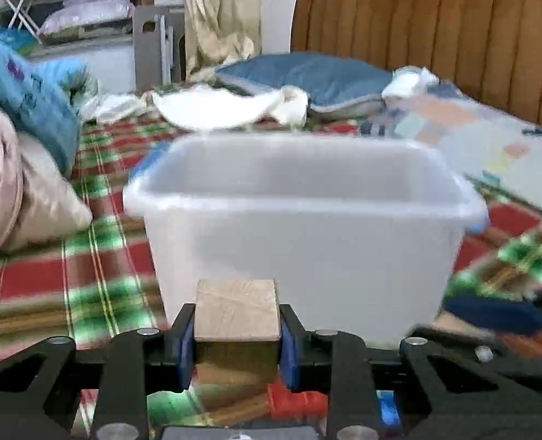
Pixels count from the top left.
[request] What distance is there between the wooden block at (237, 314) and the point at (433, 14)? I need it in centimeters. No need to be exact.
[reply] approximately 123 centimeters
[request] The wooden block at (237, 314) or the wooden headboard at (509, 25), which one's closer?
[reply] the wooden block
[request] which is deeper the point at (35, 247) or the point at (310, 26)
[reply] the point at (310, 26)
